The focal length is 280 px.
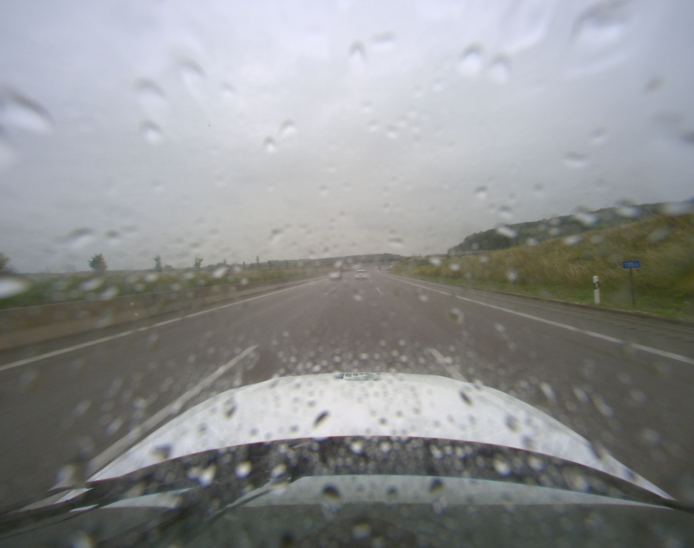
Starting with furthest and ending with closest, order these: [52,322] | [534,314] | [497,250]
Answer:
[497,250] → [534,314] → [52,322]

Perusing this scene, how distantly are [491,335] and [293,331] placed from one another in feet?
15.2

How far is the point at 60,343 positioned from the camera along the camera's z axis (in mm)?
6378

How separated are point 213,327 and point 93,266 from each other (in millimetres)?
38731

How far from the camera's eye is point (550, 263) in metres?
18.1

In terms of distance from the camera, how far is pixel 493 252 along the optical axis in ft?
103

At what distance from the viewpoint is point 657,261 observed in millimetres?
11654

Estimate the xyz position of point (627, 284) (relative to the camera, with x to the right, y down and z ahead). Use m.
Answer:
(12.37, 0.43, 11.83)

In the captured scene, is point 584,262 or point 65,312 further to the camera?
point 584,262

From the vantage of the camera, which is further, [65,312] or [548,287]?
[548,287]

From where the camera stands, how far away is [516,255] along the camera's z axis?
24841 millimetres

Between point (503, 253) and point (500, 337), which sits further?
point (503, 253)

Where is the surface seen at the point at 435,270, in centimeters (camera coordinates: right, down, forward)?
(1348, -56, 4124)

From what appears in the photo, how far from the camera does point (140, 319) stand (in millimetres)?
8938

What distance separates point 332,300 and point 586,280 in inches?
523

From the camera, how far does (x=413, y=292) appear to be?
703 inches

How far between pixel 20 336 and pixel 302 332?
5.74 m

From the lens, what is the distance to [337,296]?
15526mm

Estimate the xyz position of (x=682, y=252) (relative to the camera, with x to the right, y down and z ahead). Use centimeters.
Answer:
(1388, -88, 1097)

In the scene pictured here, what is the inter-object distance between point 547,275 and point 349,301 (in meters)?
13.4

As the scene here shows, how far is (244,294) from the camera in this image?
16918 mm

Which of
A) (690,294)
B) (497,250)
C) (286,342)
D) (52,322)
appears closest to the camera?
(286,342)

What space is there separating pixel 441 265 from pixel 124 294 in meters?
39.5
